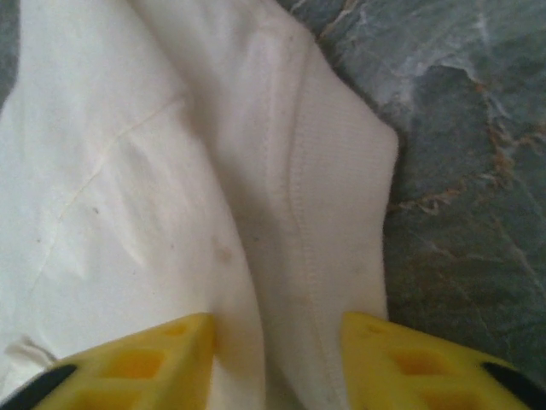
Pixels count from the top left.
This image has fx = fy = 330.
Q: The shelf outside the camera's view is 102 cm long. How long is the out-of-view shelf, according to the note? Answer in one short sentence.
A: The shelf is 102 cm long.
Q: What's the depth of the stitched hem located at (x=299, y=213) in this frame in inches? Answer in JSON.
A: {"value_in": 3.3}
Q: Checking: how far is the spot at (x=230, y=216) from the stitched hem located at (x=299, y=213) in inches? Answer in JSON.
A: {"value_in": 0.8}
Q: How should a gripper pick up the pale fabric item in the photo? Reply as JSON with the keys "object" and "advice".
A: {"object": "pale fabric garment", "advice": "Pinch a raised fold gently and lift slowly so the cloth does not slip or stretch."}
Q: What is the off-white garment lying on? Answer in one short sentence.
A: The off-white garment is lying on a dark grey-green, stone-like surface with brownish veins.
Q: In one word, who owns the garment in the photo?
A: Unknown
